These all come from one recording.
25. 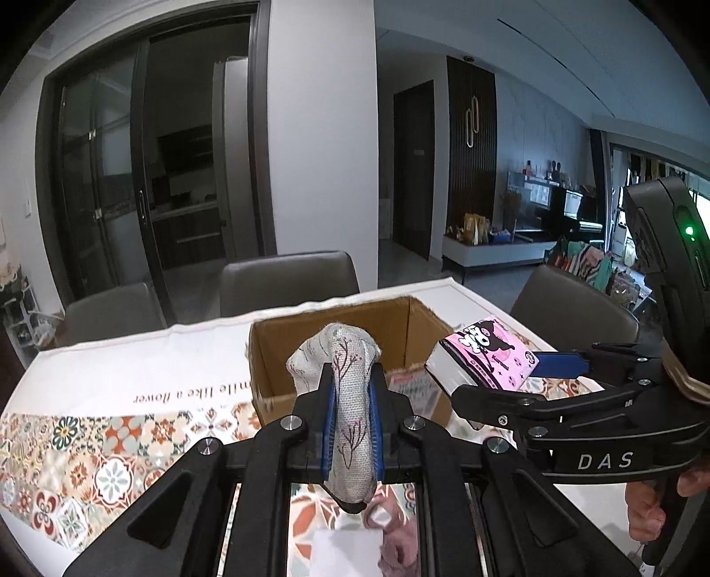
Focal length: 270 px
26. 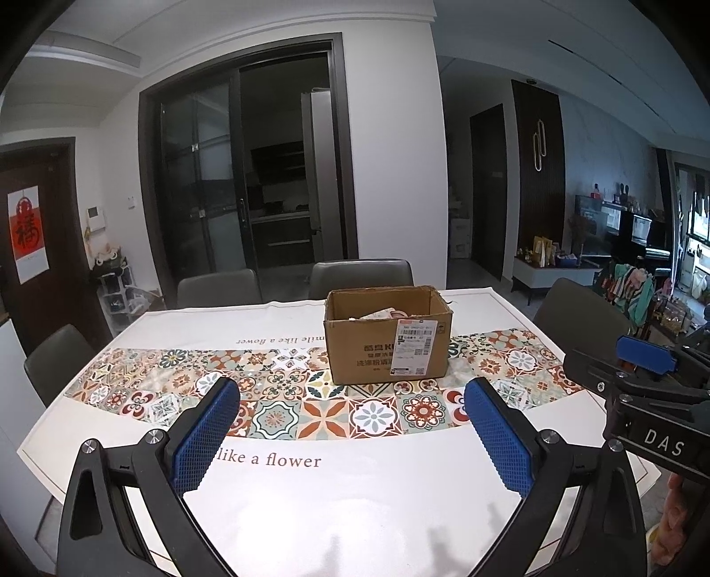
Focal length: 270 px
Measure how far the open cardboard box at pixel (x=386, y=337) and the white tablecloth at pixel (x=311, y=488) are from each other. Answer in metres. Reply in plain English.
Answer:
That's roughly 0.287 m.
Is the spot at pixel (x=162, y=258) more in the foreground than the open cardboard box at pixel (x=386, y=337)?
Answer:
no
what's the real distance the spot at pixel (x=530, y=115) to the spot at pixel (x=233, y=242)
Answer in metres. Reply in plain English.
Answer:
About 3.001 m apart.
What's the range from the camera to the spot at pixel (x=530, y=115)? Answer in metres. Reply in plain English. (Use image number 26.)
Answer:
Somewhere near 1.797 m.
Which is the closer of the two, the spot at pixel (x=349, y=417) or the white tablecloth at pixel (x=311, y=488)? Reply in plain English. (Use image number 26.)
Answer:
I'd say the white tablecloth at pixel (x=311, y=488).
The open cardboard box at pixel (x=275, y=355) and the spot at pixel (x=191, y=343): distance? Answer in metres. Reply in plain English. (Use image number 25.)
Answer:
The distance is about 0.308 m.
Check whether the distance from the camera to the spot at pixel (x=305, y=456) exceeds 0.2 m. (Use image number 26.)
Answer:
yes
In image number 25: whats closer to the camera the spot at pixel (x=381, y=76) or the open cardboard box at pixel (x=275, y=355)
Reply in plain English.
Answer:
That would be the open cardboard box at pixel (x=275, y=355).
